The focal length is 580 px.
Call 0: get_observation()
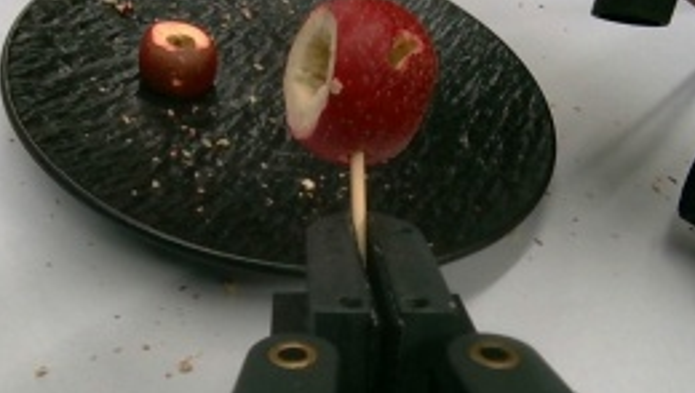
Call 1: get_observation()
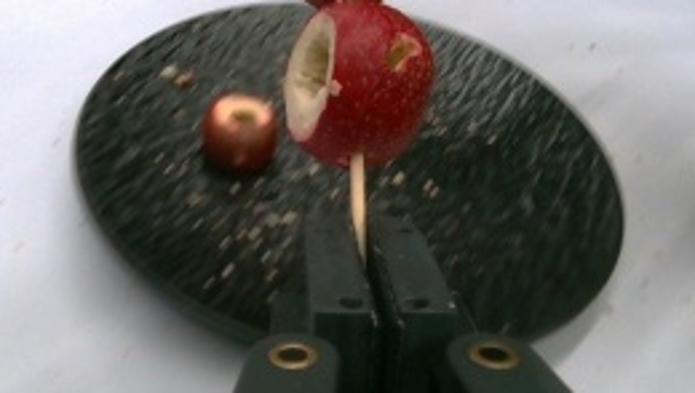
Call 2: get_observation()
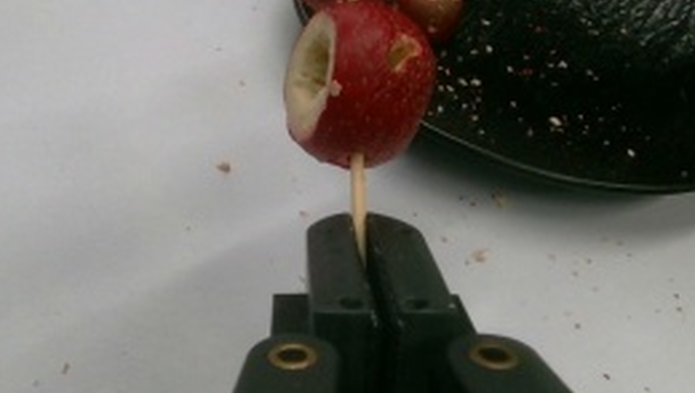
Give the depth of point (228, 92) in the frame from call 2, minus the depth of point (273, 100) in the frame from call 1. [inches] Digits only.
-1.4
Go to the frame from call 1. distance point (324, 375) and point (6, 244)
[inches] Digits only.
6.7
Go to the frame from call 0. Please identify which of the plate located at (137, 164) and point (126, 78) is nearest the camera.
plate located at (137, 164)
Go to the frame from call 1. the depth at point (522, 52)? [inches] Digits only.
13.8
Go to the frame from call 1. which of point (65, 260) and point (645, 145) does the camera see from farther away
point (645, 145)
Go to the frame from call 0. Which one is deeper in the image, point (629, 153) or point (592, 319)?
point (629, 153)
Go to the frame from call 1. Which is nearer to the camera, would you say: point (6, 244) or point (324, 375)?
point (324, 375)
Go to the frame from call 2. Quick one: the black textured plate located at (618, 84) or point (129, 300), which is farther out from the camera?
black textured plate located at (618, 84)
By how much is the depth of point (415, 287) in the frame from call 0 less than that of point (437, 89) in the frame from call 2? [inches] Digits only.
5.8
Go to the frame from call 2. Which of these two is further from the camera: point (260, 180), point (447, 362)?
point (260, 180)
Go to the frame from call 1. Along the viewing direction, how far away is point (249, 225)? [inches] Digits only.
7.9
